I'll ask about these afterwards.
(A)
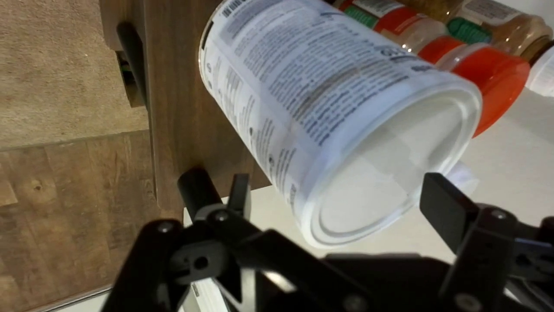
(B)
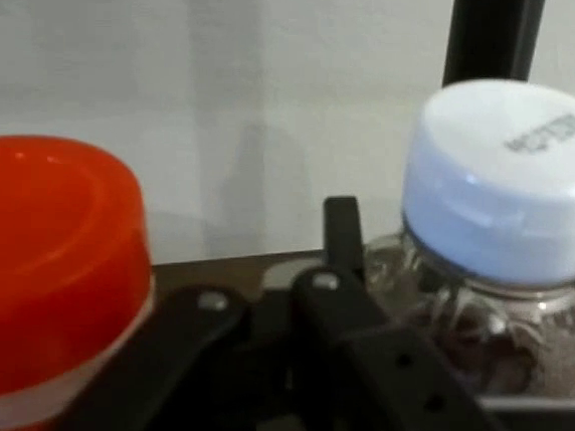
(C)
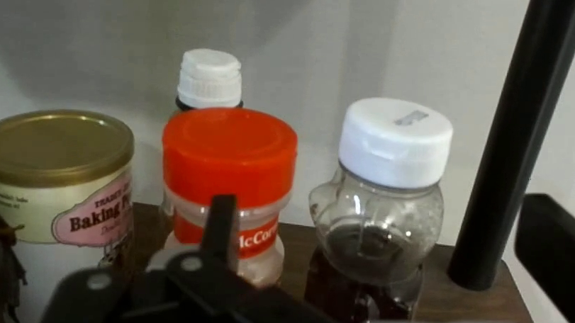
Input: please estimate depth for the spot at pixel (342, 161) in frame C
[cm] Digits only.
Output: 19.4
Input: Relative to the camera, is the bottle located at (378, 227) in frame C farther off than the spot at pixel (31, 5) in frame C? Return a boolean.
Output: false
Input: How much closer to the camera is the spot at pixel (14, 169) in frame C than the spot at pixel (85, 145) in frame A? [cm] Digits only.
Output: 126.2
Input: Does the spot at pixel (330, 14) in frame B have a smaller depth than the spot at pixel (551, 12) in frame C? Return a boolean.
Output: false
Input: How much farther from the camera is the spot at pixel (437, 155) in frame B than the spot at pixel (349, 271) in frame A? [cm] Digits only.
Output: 4.2
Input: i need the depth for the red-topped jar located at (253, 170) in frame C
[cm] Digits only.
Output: 18.3
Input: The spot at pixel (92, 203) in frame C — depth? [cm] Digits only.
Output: 23.3
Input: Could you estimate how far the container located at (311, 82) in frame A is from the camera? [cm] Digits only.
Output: 13.6
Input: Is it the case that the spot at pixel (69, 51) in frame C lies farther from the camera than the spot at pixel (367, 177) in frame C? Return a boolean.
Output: true
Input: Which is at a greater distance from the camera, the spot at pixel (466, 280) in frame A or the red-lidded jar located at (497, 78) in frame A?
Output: red-lidded jar located at (497, 78) in frame A
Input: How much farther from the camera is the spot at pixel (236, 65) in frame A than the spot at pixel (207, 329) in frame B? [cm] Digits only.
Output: 6.2
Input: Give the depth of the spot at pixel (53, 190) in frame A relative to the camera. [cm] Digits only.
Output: 154.8
